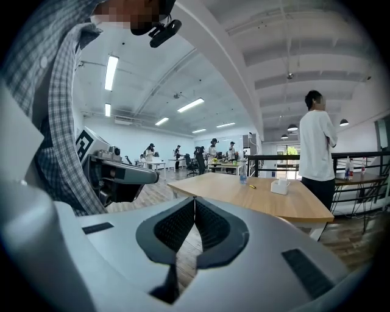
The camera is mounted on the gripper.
Prompt: camera to the spot at (168, 170) distance pls
Answer in m. Roughly is fine. Reply in plain English.
Response: Maybe 5.5 metres.

Prompt: I want to know how far the spot at (115, 208) is from the camera. Answer in m. Roughly is fine. Reply in plain English.
Response: 1.3 metres, roughly.

Prompt: the depth at the spot at (268, 108)? Answer in m. Roughly is fine. Reply in plain English.
Response: Close to 3.9 metres.

Prompt: Estimate how far from the lens the spot at (192, 79) is. Answer in m. Roughly is fine. Reply in plain English.
Response: It's about 2.7 metres away.

Prompt: Estimate depth: the spot at (164, 110). Answer in m. Roughly is fine. Reply in plain English.
Response: That's 4.8 metres.

Prompt: How far is the spot at (176, 111) from where the picture was taken? Answer in m. Roughly is fine. Reply in plain English.
Response: Approximately 5.0 metres.

Prompt: Distance of the spot at (245, 118) from the lens? Answer in m. Roughly is fine. Reply in plain English.
Response: It's about 5.5 metres away.

Prompt: Kindly provide the distance between the spot at (268, 108) and the spot at (245, 118). Answer in m. Roughly is fine. Reply in plain English.
Response: I'd say 1.7 metres.

